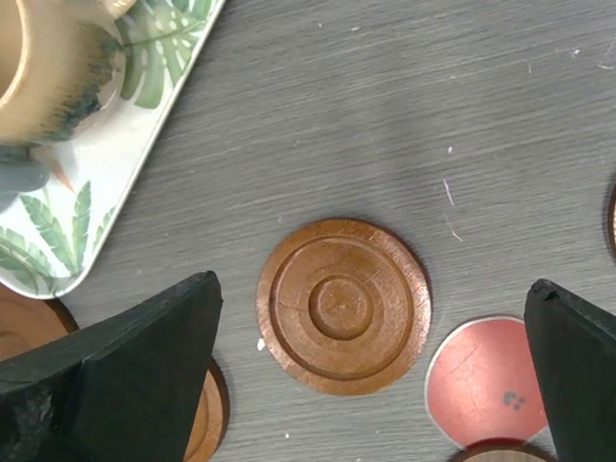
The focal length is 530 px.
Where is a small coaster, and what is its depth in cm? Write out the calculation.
Location: (484, 403)
Edge pixels: (465, 323), (492, 439)
Apparent span = √((492 − 465)² + (439 − 323)²) = 119 px
True span ≈ 7.4 cm
Distance = focal length × true span ÷ apparent span = 530 × 7.4 ÷ 119 = 33.0 cm
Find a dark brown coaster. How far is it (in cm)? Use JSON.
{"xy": [1, 324], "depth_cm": 36.4}
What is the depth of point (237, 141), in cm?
33.0
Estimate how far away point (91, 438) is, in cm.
8.5
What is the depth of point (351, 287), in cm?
32.0
